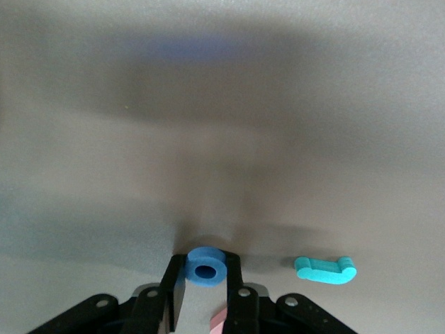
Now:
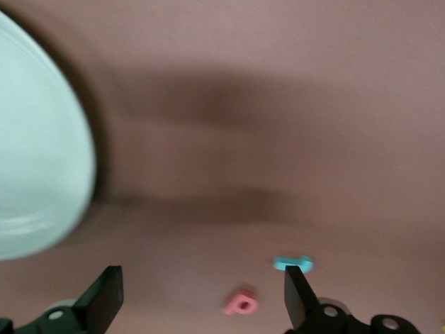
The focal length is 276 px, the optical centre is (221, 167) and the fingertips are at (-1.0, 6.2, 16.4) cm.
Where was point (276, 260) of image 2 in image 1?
[301, 264]
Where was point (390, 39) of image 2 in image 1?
out of view
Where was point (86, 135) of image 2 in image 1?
out of view
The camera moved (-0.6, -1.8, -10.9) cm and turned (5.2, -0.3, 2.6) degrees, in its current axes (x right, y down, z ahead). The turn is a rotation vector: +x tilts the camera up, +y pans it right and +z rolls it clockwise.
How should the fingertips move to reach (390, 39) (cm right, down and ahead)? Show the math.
In image 1: out of view, so can't triangulate
Estimated depth ~ 18.3 cm
Right of the camera = (x - centre x) * depth / focal length = (390 - 221) * 18.3 / 276 = 11.2 cm
Down from the camera = (y - centre y) * depth / focal length = (39 - 167) * 18.3 / 276 = -8.5 cm
Offset = (right, down, depth) - fingertips = (11.2, -8.5, 18.3) - (-1.0, 6.2, 16.4) = (12.2, -14.7, 1.9) cm
Would closing now pinch that exact spot? no
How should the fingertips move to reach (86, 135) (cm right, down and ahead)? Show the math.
In image 1: out of view, so can't triangulate
Estimated depth ~ 18.3 cm
Right of the camera = (x - centre x) * depth / focal length = (86 - 221) * 18.3 / 276 = -9.0 cm
Down from the camera = (y - centre y) * depth / focal length = (135 - 167) * 18.3 / 276 = -2.1 cm
Offset = (right, down, depth) - fingertips = (-9.0, -2.1, 18.3) - (-1.0, 6.2, 16.4) = (-8.0, -8.3, 1.9) cm
Would closing now pinch that exact spot? no
